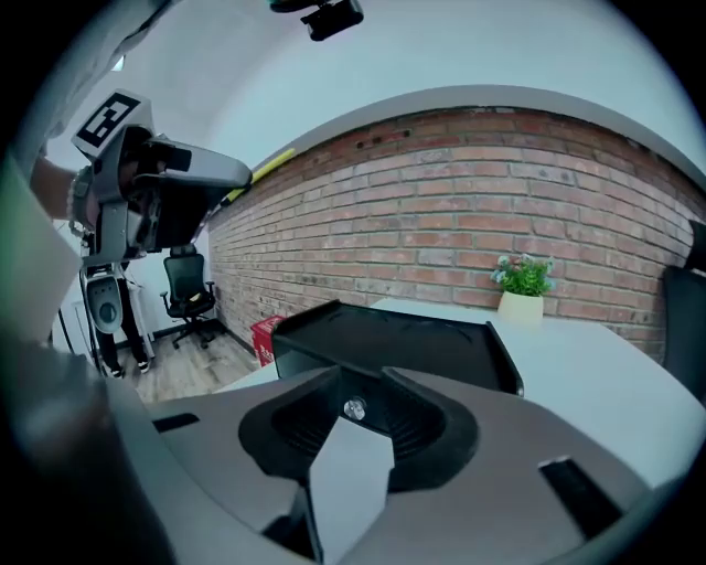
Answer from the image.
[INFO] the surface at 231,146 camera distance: 38.6 inches
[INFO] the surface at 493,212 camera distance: 15.6 inches
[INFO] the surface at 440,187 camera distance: 18.4 inches
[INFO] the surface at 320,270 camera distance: 31.3 inches
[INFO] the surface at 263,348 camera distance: 35.6 inches
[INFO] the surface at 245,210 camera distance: 46.2 inches
